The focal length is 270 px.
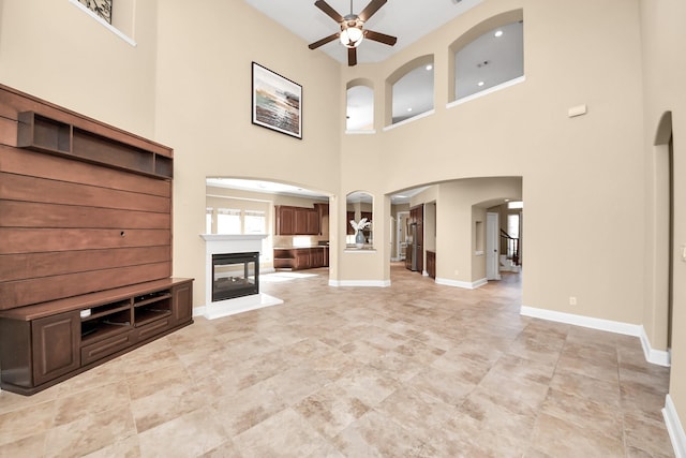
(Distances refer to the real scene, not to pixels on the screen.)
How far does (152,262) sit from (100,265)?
679mm

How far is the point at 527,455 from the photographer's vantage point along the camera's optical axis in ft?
5.41

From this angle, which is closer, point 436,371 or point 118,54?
point 436,371

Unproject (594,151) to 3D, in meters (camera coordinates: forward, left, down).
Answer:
(3.89, -3.60, -1.10)

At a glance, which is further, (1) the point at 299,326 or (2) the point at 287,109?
(2) the point at 287,109

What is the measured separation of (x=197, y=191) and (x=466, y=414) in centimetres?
457

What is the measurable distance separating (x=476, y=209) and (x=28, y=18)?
800cm

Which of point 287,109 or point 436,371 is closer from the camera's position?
point 436,371

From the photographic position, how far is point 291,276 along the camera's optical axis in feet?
28.7

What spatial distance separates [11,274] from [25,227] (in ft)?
1.39

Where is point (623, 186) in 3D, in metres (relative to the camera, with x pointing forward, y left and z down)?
(3.71, -3.82, -0.58)

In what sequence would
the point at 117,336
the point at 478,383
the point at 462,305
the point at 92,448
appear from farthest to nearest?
the point at 462,305
the point at 117,336
the point at 478,383
the point at 92,448

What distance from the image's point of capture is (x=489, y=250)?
8.15 metres

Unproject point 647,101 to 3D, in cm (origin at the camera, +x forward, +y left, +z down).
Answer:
(331, -371, -155)

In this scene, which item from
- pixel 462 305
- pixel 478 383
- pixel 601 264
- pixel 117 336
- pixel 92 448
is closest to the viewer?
pixel 92 448

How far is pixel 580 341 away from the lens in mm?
3432

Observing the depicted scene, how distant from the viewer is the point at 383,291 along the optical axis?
636 centimetres

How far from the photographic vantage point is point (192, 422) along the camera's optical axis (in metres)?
1.92

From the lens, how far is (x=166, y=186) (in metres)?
4.05

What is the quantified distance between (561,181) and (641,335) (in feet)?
7.38

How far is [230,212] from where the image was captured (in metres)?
9.09

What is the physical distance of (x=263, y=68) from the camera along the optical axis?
5344 millimetres

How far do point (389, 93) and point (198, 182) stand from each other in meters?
5.16
